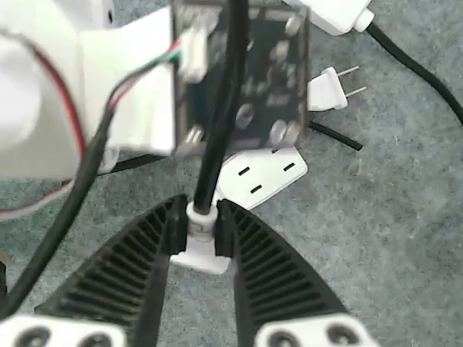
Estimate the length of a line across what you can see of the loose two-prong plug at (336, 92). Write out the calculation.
Real size ≈ 2.2 cm
Opposite edges: (335, 69), (337, 109)
Size in the image = √((337 - 335)² + (109 - 69)²) = 40 px
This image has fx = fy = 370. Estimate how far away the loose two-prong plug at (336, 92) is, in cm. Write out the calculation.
Distance = focal length × real size / size in the image = 370 × 2.2 / 40 = 20.4 cm
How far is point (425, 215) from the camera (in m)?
0.225
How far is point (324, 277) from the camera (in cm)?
22.9
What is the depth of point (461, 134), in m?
0.222
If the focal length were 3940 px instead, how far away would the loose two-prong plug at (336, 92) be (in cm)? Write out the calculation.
Distance = focal length × real size / size in the image = 3940 × 2.2 / 40 = 216.7 cm
